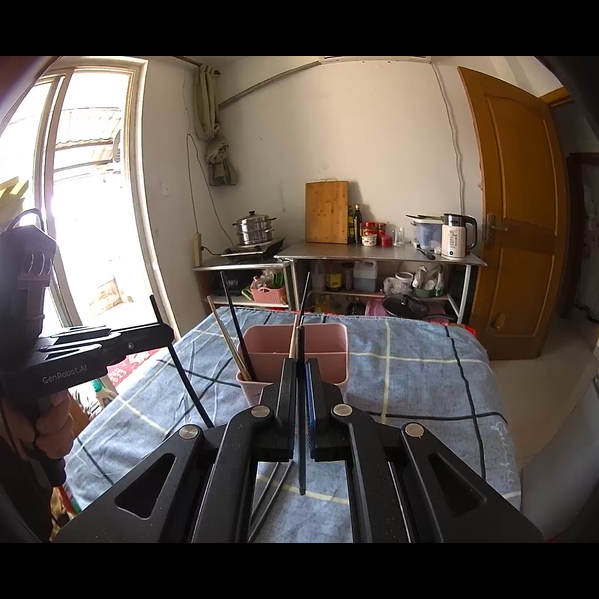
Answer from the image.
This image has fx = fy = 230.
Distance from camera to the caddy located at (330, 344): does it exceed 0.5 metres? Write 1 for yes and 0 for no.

0

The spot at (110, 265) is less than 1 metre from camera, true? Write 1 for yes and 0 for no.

0

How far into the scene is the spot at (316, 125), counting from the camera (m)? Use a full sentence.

The spot at (316, 125) has a depth from the camera of 1.2 metres.

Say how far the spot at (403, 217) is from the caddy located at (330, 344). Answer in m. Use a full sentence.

The spot at (403, 217) and the caddy located at (330, 344) are 1.4 metres apart.

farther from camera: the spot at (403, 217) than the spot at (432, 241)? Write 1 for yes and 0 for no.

1

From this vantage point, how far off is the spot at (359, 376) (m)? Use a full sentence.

From the viewpoint of this photo, the spot at (359, 376) is 0.4 metres away.

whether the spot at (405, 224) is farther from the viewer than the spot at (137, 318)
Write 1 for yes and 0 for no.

0

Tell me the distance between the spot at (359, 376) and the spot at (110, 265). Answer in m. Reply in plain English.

Straight-line distance, the spot at (359, 376) to the spot at (110, 265): 3.6 metres.

